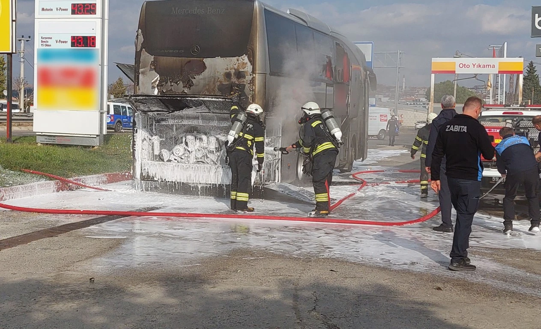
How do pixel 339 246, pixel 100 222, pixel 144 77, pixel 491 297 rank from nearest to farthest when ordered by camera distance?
pixel 491 297
pixel 339 246
pixel 100 222
pixel 144 77

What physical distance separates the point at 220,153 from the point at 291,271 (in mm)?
5542

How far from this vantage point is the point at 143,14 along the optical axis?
11.0 metres

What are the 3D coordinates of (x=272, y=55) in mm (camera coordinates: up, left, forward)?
(1911, -30, 10789)

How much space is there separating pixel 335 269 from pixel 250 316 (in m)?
1.72

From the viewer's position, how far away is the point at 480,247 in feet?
24.0

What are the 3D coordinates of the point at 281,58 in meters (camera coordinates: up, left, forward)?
(1.94, -0.20, 11.24)

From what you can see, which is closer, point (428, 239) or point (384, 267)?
point (384, 267)

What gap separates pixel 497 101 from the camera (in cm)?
7388

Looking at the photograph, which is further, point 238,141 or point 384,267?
point 238,141

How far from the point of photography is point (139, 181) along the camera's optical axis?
38.5 ft

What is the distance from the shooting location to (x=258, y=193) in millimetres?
11320

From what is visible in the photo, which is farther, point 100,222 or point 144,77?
point 144,77

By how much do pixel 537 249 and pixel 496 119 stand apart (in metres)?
5.51

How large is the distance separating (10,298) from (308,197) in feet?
23.0

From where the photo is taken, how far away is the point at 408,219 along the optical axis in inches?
374

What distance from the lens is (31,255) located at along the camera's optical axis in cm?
639

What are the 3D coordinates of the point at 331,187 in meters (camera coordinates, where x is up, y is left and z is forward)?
(-0.52, -1.36, 13.74)

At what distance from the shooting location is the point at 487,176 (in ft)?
35.7

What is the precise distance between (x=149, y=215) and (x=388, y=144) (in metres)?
31.5

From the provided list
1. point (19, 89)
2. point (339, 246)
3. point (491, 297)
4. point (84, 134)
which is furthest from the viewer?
point (19, 89)

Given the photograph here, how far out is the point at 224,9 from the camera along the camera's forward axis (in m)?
10.6

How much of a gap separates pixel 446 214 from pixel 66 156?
977cm
